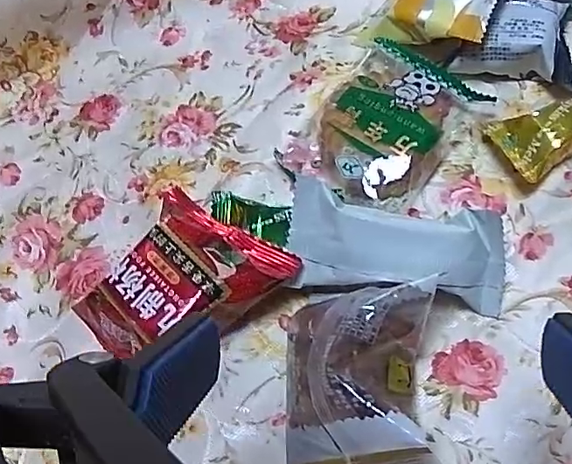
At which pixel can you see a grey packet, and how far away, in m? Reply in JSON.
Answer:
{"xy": [398, 249], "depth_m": 0.223}

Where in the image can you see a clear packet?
(358, 393)

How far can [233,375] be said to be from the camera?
9.55 inches

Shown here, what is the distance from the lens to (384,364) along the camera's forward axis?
0.689 ft

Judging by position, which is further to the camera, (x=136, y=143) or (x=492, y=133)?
(x=136, y=143)

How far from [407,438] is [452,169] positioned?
118 mm

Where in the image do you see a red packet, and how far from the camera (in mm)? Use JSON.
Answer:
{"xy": [177, 275], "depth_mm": 229}

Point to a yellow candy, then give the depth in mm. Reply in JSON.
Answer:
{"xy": [542, 138], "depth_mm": 247}

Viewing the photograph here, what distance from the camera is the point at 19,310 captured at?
0.278 metres

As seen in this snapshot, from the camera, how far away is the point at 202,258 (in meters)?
0.232

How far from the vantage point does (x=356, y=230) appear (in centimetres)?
22.7

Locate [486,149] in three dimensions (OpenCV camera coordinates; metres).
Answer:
(0.083, -0.034, 0.260)

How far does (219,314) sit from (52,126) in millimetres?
160

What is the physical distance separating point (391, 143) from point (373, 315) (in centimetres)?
7.5

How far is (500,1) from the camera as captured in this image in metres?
0.267

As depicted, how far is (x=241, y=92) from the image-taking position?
30.5 centimetres

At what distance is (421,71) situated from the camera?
26.3cm

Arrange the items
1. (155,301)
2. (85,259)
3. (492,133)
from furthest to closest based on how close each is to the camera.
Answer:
(85,259)
(492,133)
(155,301)

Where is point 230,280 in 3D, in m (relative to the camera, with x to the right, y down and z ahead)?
(-0.020, 0.017, 0.229)

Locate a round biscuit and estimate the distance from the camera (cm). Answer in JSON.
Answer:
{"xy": [380, 135], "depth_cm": 25.0}

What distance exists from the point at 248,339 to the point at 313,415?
0.057m

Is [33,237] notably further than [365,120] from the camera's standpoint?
Yes
